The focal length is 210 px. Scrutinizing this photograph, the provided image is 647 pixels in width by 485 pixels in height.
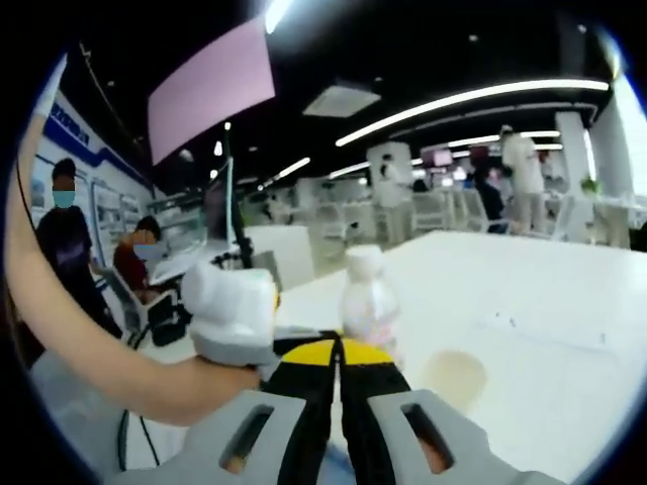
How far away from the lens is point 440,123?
163.79 inches

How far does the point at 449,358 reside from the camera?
0.502 ft

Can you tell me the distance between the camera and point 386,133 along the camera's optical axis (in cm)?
465.1

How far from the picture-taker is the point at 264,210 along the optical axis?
501.5 cm

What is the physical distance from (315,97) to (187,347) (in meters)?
3.227

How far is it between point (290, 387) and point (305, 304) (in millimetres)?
423

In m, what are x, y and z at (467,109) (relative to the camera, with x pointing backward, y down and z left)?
(-3.514, -3.205, -3.107)

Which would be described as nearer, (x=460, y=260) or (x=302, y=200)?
(x=460, y=260)

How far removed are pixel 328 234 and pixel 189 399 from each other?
130.38 inches

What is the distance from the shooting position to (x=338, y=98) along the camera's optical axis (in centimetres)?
260.2

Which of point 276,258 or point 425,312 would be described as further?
point 276,258

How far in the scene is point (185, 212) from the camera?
152.21 inches

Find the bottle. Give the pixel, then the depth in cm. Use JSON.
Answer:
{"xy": [368, 298], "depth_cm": 17.6}

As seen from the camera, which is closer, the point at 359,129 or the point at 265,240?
the point at 265,240

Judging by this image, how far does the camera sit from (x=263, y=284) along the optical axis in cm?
14.7

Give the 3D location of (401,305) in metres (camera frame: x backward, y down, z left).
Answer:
(-0.402, 0.117, -0.134)

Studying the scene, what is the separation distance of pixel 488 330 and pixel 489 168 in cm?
289.0

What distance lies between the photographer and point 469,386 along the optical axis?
0.116 metres
